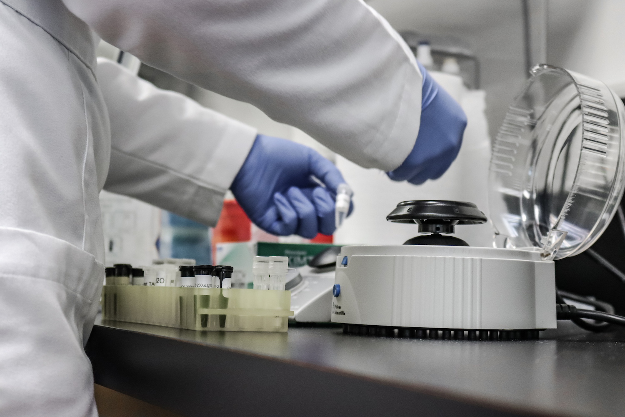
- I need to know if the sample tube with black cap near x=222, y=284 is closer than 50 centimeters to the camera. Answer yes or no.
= no
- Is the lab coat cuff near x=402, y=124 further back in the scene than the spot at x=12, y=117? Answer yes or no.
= yes
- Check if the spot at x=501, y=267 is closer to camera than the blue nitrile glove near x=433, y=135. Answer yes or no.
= yes
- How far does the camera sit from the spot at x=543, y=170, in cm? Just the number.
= 94.2
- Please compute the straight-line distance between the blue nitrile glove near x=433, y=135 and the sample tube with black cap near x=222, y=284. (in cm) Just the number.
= 30.8
